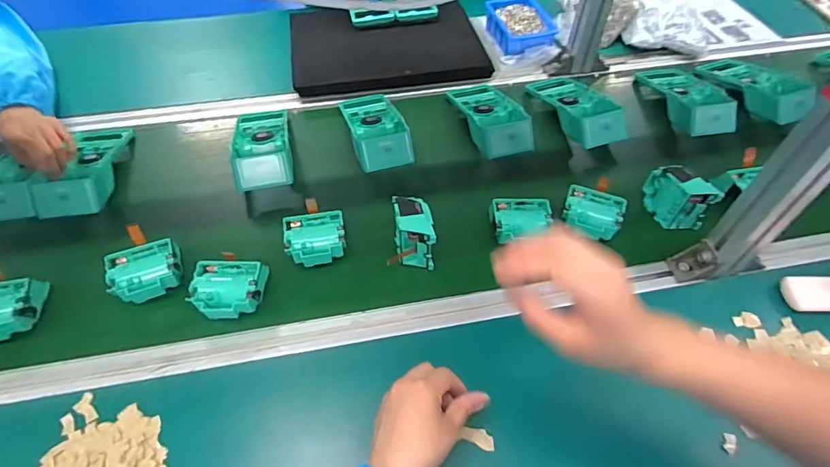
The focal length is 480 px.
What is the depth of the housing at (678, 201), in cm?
64.8
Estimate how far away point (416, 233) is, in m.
0.586
